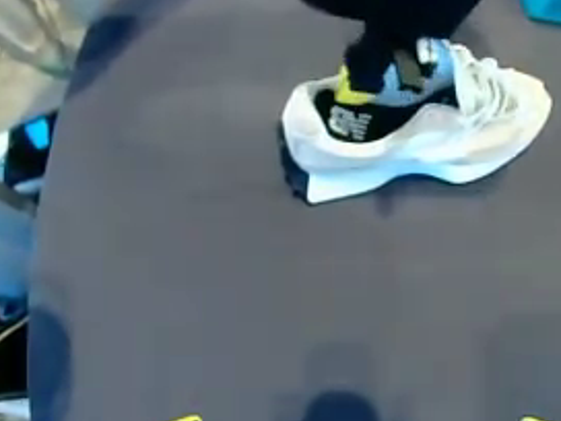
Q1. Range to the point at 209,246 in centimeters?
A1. 44.1 cm

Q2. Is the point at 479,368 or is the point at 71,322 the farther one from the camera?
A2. the point at 71,322

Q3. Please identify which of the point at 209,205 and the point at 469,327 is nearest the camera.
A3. the point at 469,327

